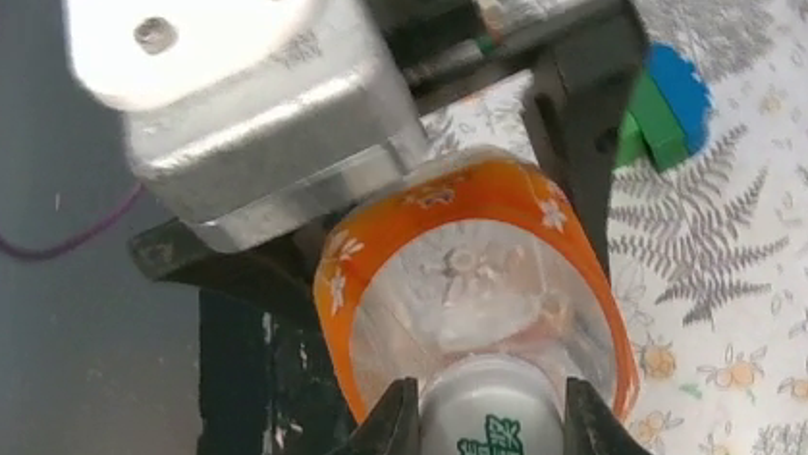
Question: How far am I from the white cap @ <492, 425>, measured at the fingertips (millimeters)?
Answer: 8 mm

